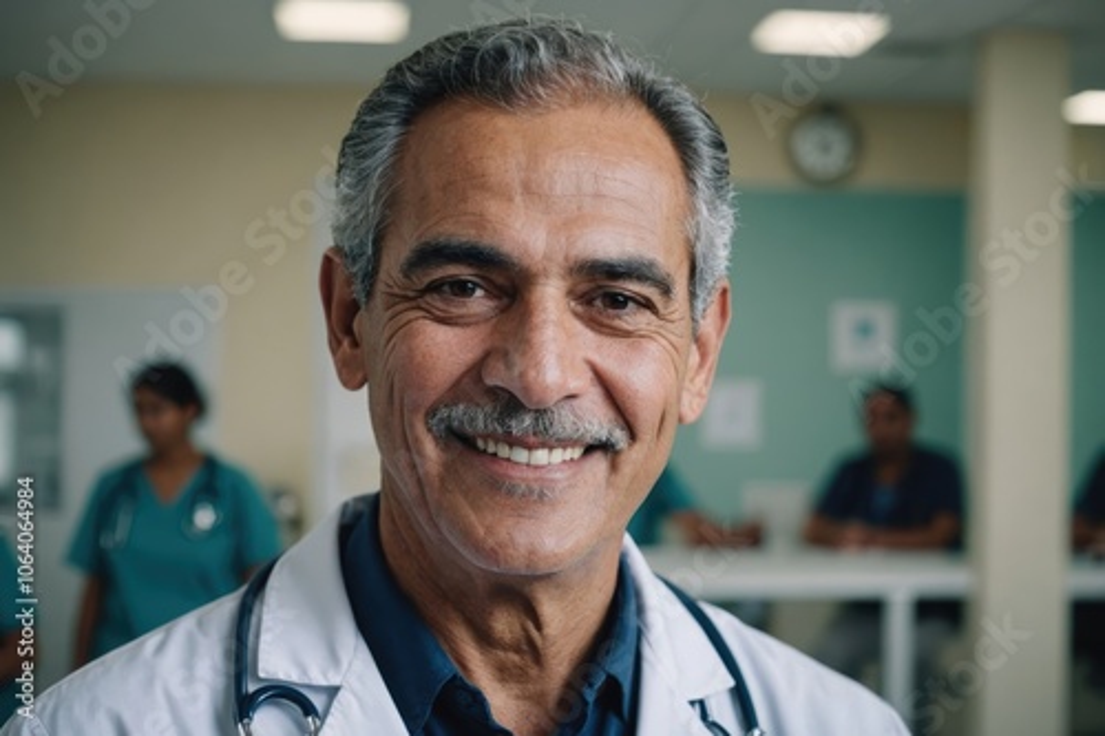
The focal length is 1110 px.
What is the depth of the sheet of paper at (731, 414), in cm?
475.0
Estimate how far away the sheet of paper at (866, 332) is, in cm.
483.6
